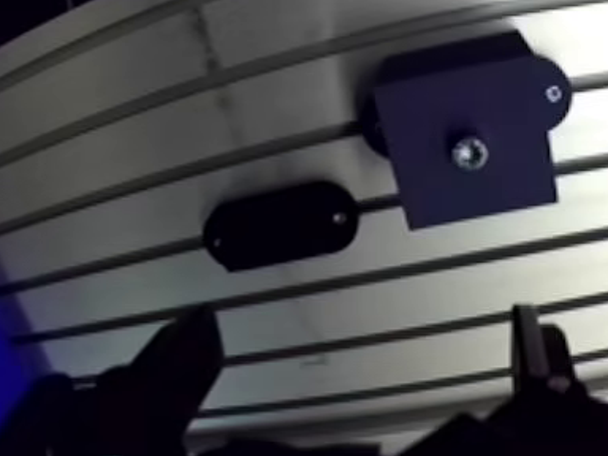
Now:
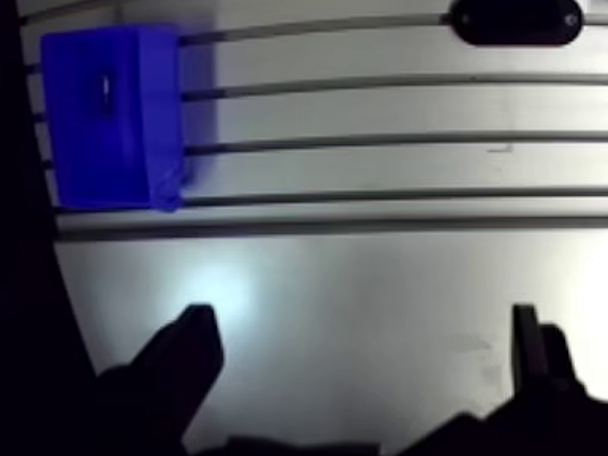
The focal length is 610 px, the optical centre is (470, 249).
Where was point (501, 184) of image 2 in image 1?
[330, 392]
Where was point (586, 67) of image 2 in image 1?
[384, 261]
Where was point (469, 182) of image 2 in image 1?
[297, 395]
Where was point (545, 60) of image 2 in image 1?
[331, 264]
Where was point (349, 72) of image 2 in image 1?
[135, 308]
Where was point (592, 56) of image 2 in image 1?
[386, 247]
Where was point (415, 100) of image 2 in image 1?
hidden
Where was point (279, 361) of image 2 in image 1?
out of view
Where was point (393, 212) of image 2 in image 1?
[235, 426]
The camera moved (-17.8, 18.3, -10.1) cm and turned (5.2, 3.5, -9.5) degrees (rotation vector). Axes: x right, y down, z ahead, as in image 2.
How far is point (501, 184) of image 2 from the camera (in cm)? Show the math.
Match in image 1: (330, 392)
Lens distortion: too large to triangulate
Depth by eye ≈ 52.4 cm
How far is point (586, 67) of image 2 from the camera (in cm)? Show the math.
Match in image 1: (384, 261)
Lens distortion: too large to triangulate
Depth by eye ≈ 48.3 cm
